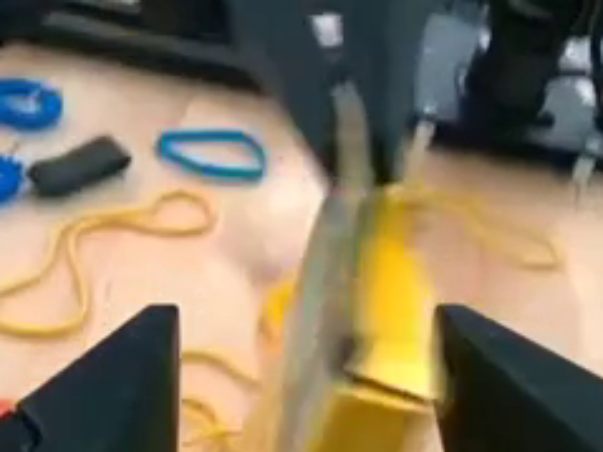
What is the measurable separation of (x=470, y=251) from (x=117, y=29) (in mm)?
293

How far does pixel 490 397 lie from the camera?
90 millimetres

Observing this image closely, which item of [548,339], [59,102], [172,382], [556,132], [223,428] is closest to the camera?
[172,382]

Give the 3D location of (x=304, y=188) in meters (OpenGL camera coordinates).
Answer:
(0.000, 0.022, -0.479)

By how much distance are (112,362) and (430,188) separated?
43.8cm

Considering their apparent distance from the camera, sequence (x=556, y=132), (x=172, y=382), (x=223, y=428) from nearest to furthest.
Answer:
(x=172, y=382), (x=223, y=428), (x=556, y=132)

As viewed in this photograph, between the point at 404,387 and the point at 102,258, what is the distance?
324 millimetres

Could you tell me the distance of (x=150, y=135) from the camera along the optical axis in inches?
19.47

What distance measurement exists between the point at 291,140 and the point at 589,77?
0.686 ft

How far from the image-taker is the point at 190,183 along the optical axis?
1.512 feet

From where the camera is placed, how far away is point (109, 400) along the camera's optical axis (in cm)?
7.4

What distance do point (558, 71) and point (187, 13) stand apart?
446 mm

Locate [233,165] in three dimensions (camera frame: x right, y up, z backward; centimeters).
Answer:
(-4.1, 3.6, -48.6)

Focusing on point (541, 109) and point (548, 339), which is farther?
point (541, 109)

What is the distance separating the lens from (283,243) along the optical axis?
430 mm

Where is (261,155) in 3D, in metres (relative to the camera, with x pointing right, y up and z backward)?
(-0.026, 0.043, -0.499)

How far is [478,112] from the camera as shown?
0.561 metres

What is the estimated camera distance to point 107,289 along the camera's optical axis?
1.216 ft

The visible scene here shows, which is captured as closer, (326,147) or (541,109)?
(326,147)

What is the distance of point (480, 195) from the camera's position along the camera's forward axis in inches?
20.16

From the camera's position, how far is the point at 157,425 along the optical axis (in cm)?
8.4

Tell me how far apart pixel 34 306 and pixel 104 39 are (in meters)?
0.269

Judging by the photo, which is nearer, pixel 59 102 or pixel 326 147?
pixel 326 147
